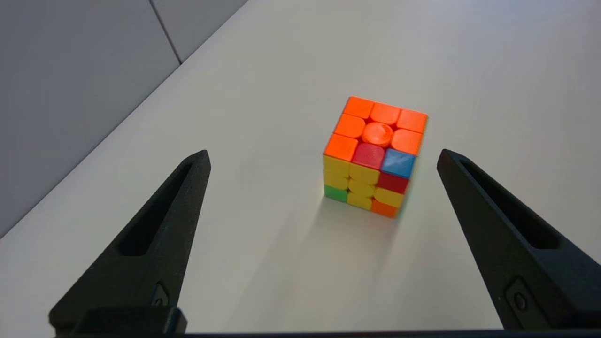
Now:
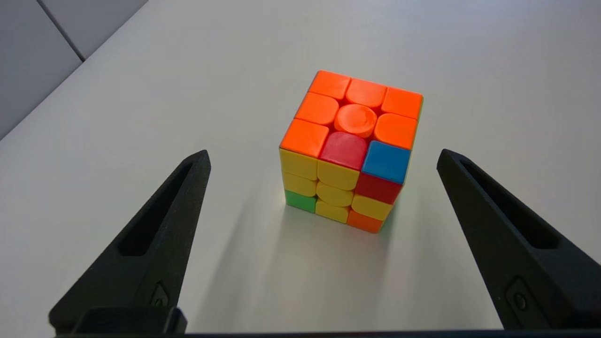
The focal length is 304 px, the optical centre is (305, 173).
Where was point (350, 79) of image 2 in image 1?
[374, 103]
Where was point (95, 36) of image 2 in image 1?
[190, 45]
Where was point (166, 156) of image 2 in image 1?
[235, 143]
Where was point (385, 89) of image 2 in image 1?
[400, 110]
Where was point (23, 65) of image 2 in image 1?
[144, 67]
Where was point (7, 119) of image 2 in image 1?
[130, 104]
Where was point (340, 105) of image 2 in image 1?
[366, 123]
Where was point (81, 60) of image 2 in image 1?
[179, 63]
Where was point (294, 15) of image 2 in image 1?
[347, 36]
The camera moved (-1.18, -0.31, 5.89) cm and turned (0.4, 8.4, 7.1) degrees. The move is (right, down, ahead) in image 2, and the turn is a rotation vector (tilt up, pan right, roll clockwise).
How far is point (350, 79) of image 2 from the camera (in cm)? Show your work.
Match in image 1: (374, 103)
Lens distortion: small
Corrected for the turn = (374, 103) rotated by (-0.4, -8.4, -7.1) degrees = (320, 102)
Parallax in x = 320 - 350 = -30 px
Pixels from centre = 320 - 305 = 15 px
Depth = (focal length * move right - pixels from centre * move ahead) / parallax = (304 * (-1.18) - 15 * 5.89) / (-30) = (-358.72 - 88.35) / (-30) = -447.07 / (-30) = 14.9 cm
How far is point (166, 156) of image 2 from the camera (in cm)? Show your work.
Match in image 1: (235, 143)
Lens distortion: small
Corrected for the turn = (235, 143) rotated by (-0.4, -8.4, -7.1) degrees = (183, 156)
Parallax in x = 183 - 166 = 17 px
Pixels from centre = 183 - 305 = -122 px
Depth = (focal length * move right - pixels from centre * move ahead) / parallax = (304 * (-1.18) - (-122) * 5.89) / 17 = (-358.72 - (-718.58)) / 17 = 359.86 / 17 = 21.2 cm
